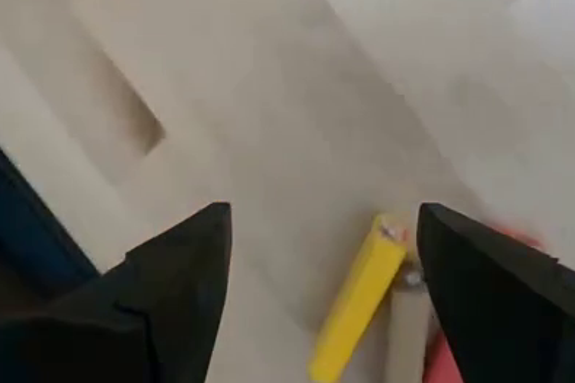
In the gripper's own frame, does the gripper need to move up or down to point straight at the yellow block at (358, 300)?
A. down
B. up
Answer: A
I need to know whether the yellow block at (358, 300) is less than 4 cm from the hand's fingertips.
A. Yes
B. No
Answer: B
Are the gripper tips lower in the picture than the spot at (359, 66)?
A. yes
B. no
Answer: A
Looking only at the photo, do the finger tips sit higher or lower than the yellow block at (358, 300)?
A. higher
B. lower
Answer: A
